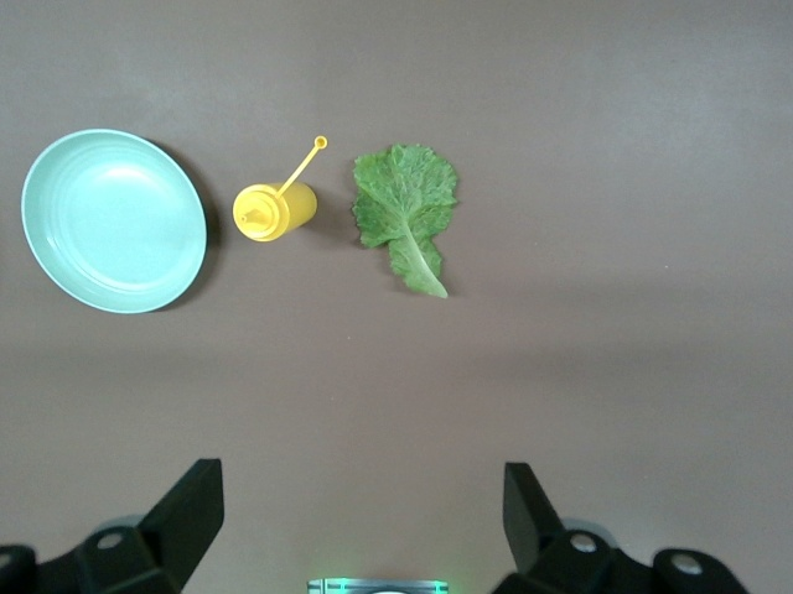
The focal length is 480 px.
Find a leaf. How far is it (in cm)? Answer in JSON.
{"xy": [405, 201], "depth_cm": 51.4}
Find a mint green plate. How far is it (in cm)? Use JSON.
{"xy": [114, 222], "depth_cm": 53.8}
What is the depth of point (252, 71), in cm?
50.3
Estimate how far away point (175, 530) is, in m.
0.12
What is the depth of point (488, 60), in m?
0.50
